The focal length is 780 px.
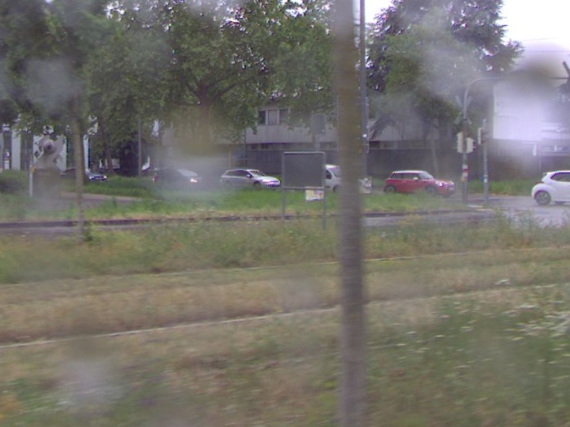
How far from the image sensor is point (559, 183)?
37013 mm

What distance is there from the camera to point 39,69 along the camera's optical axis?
12459 mm

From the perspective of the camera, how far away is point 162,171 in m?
50.9

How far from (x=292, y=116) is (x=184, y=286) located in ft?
215

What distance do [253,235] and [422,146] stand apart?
62.4m

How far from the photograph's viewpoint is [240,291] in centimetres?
855

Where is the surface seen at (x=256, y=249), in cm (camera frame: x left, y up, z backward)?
(48, -56, -1296)

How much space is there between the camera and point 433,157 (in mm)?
74346

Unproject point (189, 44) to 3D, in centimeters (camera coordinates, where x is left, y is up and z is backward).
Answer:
(493, 847, -4014)

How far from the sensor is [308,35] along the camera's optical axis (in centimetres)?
4091

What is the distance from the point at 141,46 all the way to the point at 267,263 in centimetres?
3121

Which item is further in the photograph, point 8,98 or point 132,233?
point 8,98

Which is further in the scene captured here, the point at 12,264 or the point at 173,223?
the point at 173,223

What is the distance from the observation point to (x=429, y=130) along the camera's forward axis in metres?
73.8

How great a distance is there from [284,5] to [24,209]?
26719 millimetres

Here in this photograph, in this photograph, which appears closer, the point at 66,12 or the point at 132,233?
the point at 66,12

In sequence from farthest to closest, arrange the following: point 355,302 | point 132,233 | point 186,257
point 132,233
point 186,257
point 355,302

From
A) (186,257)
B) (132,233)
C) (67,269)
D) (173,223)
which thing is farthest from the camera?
(173,223)

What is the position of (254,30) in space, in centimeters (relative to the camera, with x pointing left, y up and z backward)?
(159, 916, -4064)

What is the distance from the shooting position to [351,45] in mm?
66774

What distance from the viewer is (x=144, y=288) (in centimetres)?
830

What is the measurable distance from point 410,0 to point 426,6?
25.8 ft

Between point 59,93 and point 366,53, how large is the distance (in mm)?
60478
